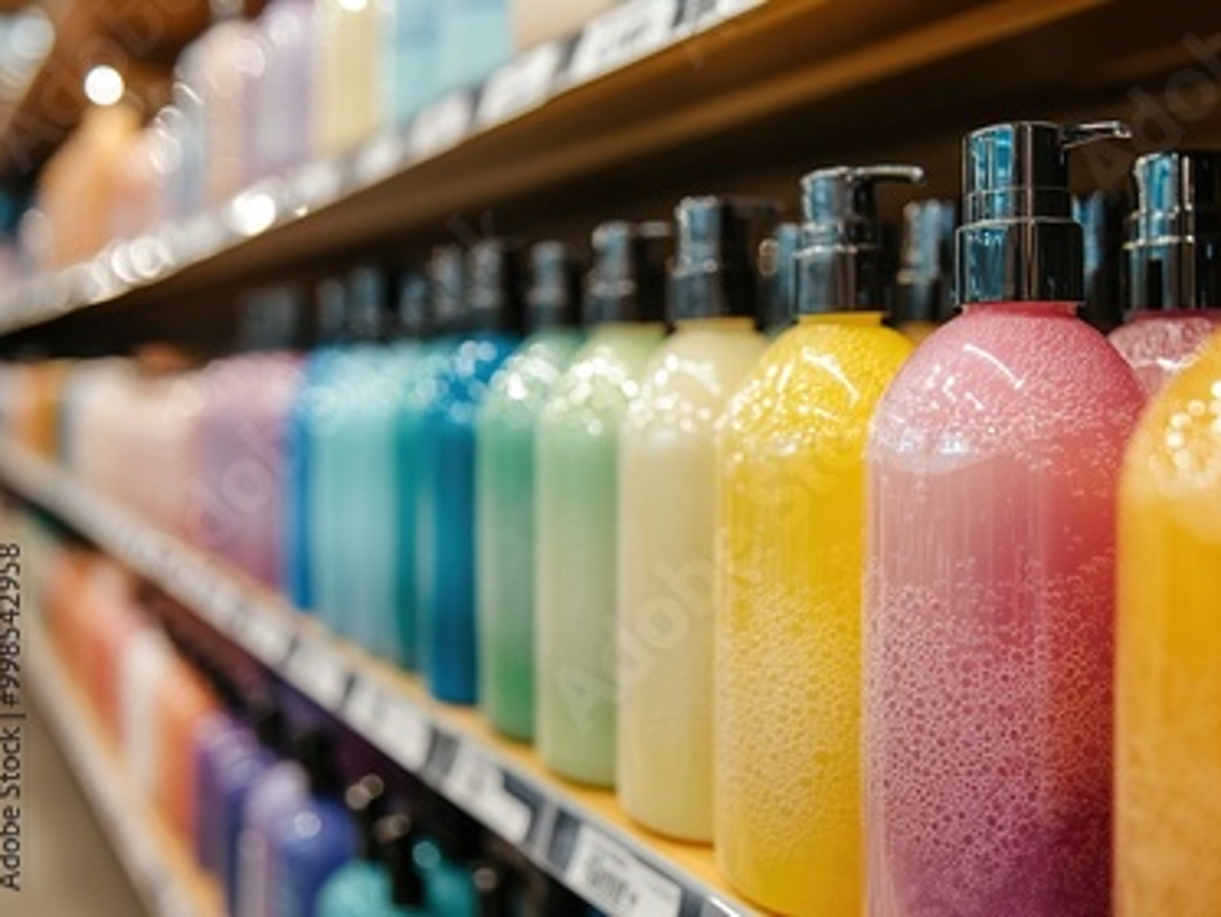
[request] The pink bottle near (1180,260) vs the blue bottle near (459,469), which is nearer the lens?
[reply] Looks like the pink bottle.
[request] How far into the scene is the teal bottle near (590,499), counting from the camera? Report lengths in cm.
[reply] Roughly 83.4 cm from the viewpoint.
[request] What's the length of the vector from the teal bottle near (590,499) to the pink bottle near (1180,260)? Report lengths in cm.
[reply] ~26.3 cm
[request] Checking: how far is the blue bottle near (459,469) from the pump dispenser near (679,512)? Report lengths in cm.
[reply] I get 22.6 cm.
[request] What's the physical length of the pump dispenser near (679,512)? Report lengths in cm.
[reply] It comes to about 21.3 cm.
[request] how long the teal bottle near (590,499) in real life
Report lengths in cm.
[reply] I'd guess 20.2 cm.
